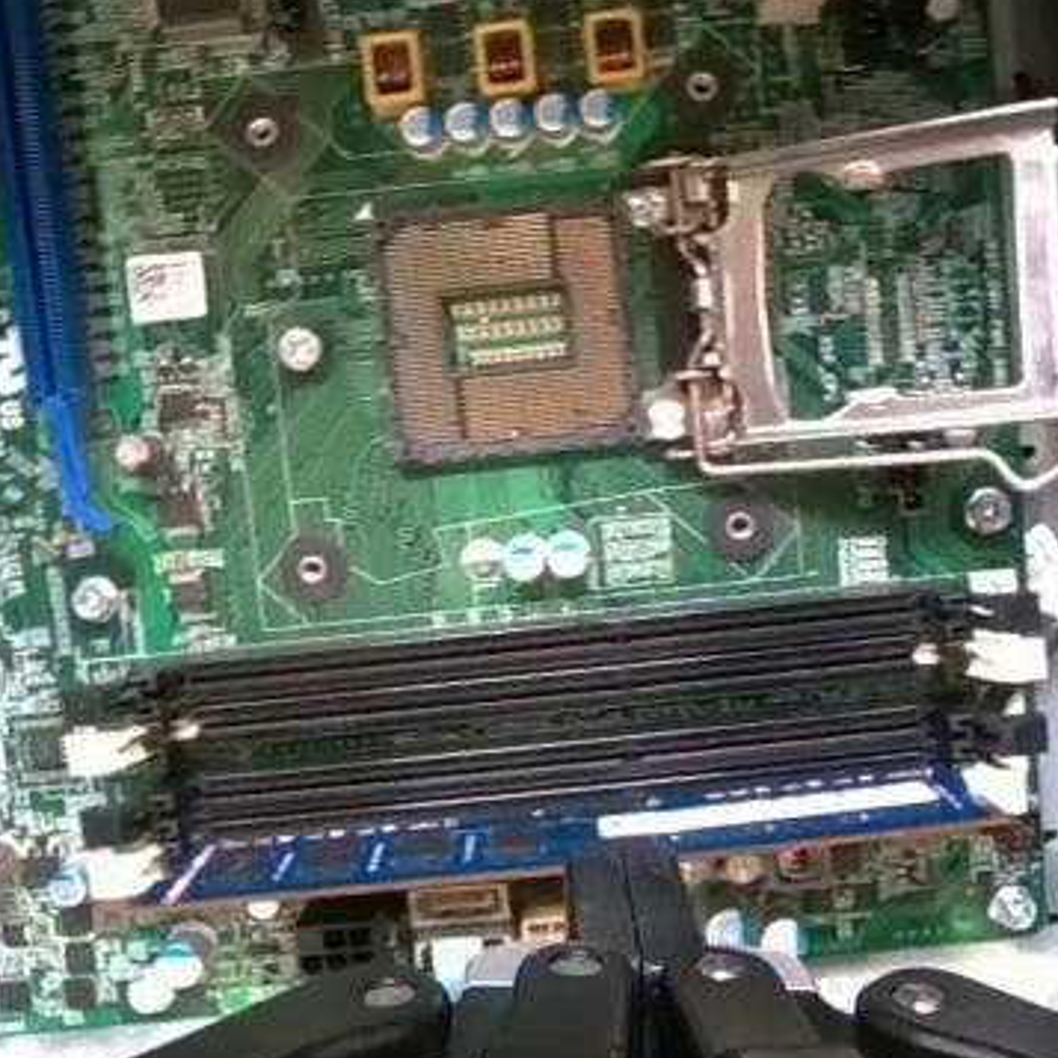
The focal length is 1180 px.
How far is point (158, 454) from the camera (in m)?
0.201
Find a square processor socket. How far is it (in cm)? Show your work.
Location: (508, 315)
Edge pixels: (495, 214), (519, 456)
Size in the image = sqrt((519 - 495)^2 + (456 - 214)^2) = 243 px
Actual size: about 4.1 cm
Depth = focal length * actual size / size in the image = 1180 * 4.1 / 243 = 19.9 cm
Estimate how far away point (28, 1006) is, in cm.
21.6
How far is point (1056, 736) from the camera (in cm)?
21.8
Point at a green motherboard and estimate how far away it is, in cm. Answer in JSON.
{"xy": [368, 78], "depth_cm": 19.1}
